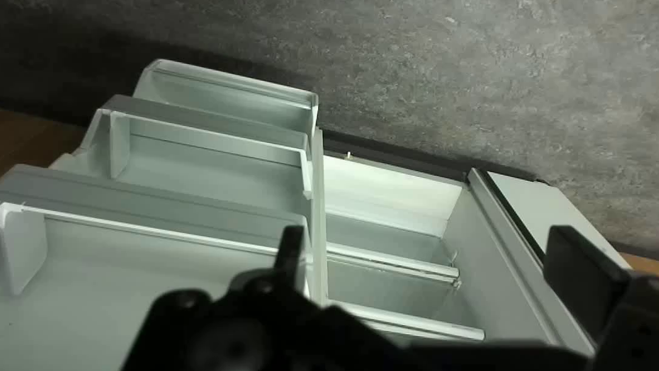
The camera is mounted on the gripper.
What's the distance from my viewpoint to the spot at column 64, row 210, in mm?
Maybe 526mm.
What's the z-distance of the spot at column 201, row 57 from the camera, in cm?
Close to 135.4cm.
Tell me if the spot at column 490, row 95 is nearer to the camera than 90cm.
No
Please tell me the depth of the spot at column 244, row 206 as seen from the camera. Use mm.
It's about 616mm away.
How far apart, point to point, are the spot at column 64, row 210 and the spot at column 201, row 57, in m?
roughly 0.929m
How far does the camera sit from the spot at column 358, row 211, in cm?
Approximately 144.6cm.
